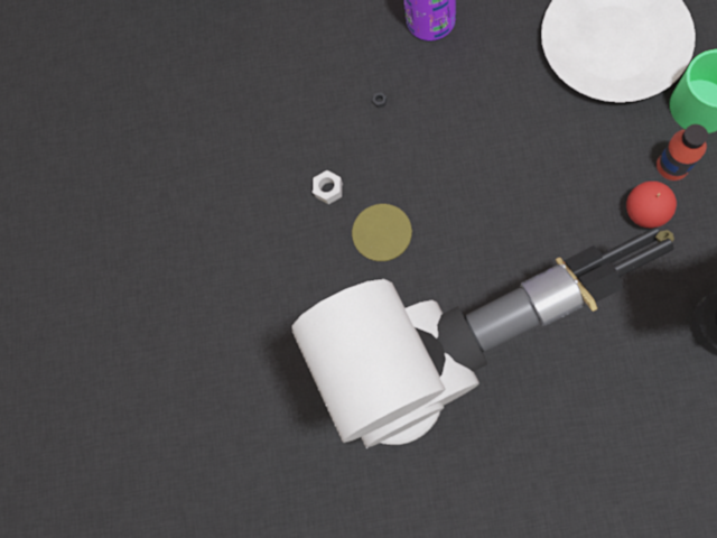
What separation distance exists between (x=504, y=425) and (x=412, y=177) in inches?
14.89

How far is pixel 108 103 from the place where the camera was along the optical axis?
1.120 meters

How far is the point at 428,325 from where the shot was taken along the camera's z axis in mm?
774

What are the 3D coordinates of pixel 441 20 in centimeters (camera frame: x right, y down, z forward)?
(12.5, -37.1, 102.3)

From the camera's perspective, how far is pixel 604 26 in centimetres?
103.3

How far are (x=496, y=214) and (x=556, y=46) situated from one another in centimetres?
27.8

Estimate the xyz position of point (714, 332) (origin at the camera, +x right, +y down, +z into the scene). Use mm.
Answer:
(461, 82, 866)

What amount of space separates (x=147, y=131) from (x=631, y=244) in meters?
0.742

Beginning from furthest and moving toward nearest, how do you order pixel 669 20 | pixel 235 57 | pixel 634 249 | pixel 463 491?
pixel 235 57
pixel 669 20
pixel 463 491
pixel 634 249

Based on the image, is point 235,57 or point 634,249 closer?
point 634,249

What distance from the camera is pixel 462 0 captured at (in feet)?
3.550

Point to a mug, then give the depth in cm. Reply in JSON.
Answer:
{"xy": [715, 86], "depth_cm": 98.3}

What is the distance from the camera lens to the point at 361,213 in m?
1.008

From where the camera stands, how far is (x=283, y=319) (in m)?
0.987

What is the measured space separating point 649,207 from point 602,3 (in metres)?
0.357

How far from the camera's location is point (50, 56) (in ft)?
3.798

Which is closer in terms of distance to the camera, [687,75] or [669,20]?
[687,75]

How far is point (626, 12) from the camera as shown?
1033 mm

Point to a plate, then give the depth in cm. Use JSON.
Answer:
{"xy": [618, 45], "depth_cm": 102.1}

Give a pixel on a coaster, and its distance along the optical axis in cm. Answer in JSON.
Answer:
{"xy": [382, 232], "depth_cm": 99.6}

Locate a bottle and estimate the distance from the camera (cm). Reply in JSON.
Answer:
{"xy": [682, 152], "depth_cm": 88.9}
